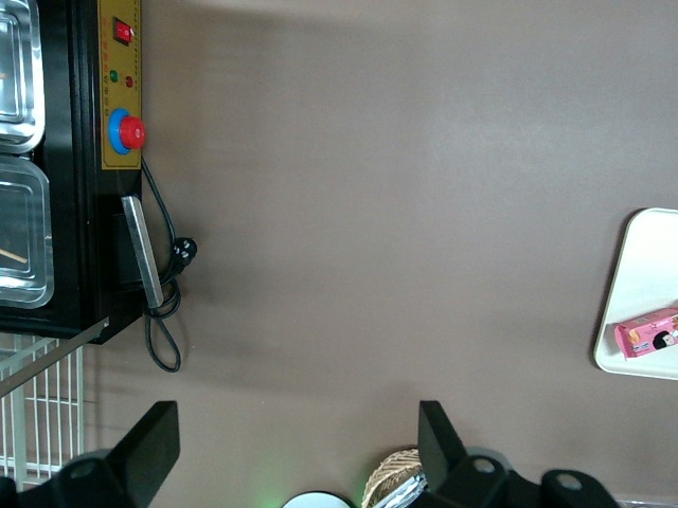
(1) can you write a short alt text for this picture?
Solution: a black machine with a yellow control panel sits across a grey-brown surface from a white tray holding a small pink package.
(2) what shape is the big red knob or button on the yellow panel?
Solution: round
(3) Is the surface at 81,438 more remote from the camera than the surface at 561,272? Answer yes or no.
Solution: Yes.
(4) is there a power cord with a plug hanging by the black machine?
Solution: yes, a black cord with a plug is bundled up next to it.
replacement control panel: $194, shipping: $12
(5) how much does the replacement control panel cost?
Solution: $194
